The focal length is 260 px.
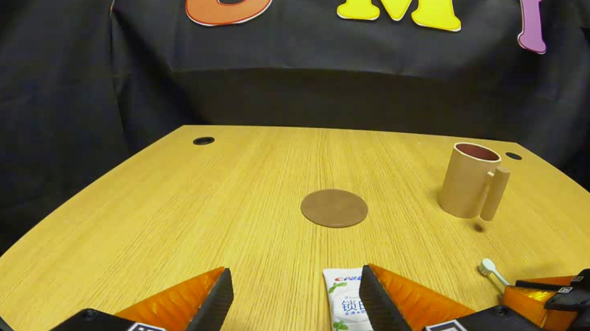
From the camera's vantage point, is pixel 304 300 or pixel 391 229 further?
pixel 391 229

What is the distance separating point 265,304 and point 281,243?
0.085m

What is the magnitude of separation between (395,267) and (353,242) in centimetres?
5.7

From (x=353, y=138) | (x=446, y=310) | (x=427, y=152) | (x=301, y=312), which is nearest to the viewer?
(x=446, y=310)

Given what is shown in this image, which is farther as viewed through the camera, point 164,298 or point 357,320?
point 357,320

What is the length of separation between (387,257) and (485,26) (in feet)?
2.364

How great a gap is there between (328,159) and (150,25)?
61.3cm

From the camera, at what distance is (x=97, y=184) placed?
35.3cm

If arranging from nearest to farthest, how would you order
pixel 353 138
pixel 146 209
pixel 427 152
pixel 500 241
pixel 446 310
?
pixel 446 310 → pixel 500 241 → pixel 146 209 → pixel 427 152 → pixel 353 138

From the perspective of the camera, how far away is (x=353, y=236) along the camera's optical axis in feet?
0.891

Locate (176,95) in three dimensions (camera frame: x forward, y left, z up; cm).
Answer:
(62.5, 32.2, 21.6)

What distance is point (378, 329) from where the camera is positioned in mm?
96

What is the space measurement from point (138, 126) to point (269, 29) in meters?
0.458

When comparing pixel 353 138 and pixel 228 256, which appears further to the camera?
pixel 353 138

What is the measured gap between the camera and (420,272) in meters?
0.212

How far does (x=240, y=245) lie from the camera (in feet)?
0.839

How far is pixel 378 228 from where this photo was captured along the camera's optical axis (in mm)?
283

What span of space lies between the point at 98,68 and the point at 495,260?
2.990 feet

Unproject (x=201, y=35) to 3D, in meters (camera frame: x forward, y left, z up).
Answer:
(0.550, 0.240, 0.376)

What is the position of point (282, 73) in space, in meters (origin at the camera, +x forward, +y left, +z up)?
(0.590, 0.030, 0.254)

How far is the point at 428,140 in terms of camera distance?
1.943ft

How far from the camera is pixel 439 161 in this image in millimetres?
468

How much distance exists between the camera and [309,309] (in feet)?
0.592
